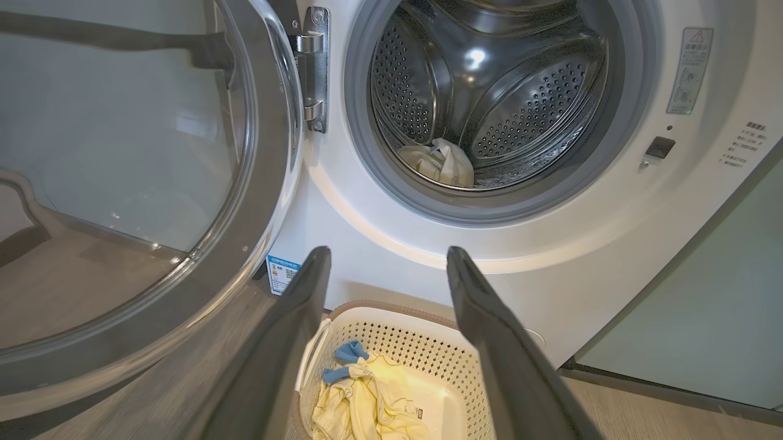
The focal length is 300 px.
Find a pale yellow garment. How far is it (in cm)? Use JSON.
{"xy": [355, 416], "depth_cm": 43.7}
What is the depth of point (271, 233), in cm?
26.0
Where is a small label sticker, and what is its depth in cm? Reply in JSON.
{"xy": [697, 37], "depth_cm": 25.4}
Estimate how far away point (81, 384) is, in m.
0.14
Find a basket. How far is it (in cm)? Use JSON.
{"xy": [406, 335], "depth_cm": 52.3}
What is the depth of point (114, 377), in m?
0.16
